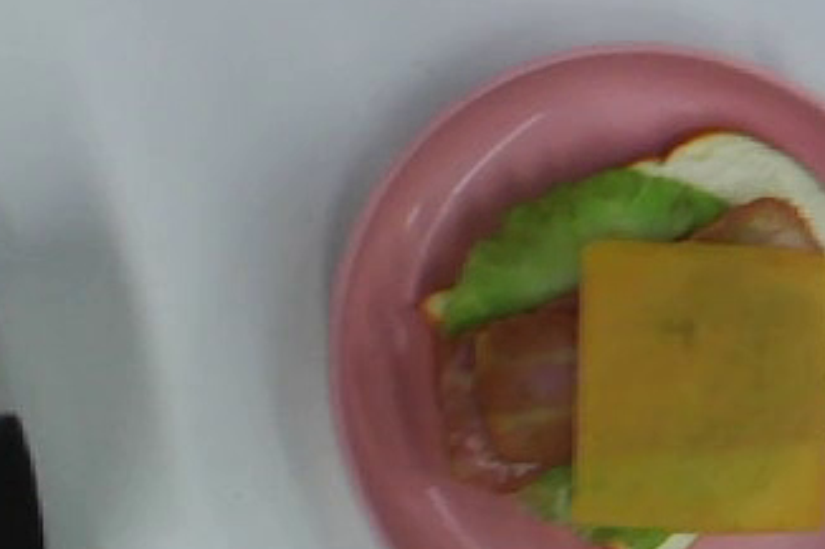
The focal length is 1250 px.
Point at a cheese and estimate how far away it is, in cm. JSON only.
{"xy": [709, 337], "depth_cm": 38.2}
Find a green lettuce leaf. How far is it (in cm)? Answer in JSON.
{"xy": [522, 266], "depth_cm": 38.5}
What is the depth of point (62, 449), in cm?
38.0
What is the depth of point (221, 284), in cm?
39.7
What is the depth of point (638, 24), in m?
0.439
